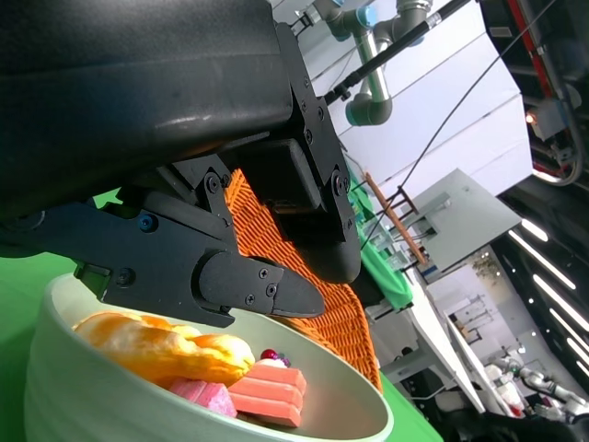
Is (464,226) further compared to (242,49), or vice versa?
(464,226)

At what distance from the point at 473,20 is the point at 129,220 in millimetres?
2182

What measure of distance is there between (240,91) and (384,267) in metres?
1.045

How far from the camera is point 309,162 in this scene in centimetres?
11.2

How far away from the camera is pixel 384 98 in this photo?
1434 millimetres

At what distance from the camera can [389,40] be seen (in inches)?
61.58

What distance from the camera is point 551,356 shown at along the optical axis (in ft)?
16.574

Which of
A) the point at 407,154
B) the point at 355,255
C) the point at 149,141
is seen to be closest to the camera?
the point at 149,141

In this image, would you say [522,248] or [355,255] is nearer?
[355,255]

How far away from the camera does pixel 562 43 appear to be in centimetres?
353.2

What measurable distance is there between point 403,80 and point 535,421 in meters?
1.810

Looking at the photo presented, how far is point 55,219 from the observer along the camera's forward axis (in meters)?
0.071

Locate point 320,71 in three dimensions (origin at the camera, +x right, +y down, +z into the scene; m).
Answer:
(0.096, -0.750, 1.808)

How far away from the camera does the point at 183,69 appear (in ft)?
0.202

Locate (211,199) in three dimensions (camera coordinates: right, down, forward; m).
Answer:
(-0.031, -0.007, 0.122)

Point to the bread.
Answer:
[156, 346]

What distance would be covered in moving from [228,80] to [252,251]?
443mm

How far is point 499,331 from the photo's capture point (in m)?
5.096
